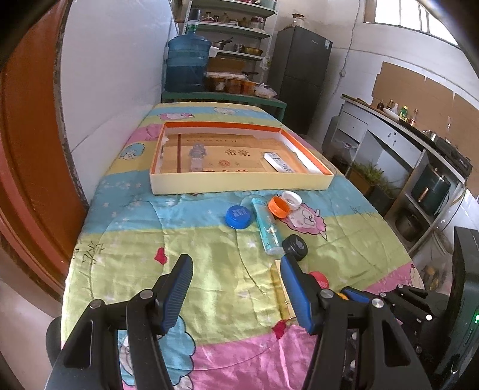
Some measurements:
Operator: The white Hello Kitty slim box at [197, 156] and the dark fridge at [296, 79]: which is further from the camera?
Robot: dark fridge
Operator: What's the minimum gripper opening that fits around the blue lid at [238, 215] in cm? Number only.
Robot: 2.9
